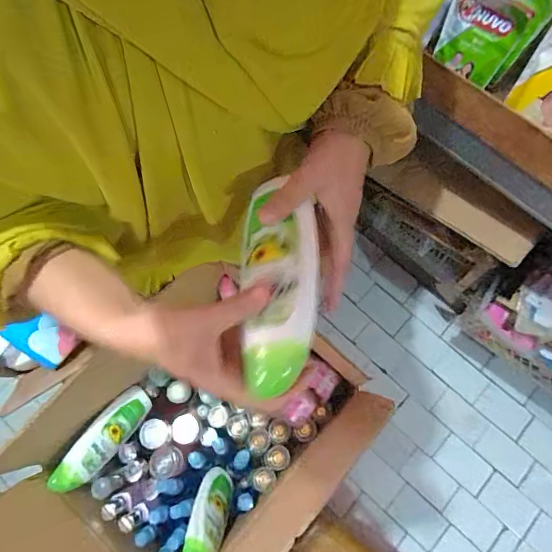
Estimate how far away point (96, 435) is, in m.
0.608
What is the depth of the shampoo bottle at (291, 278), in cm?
30.9
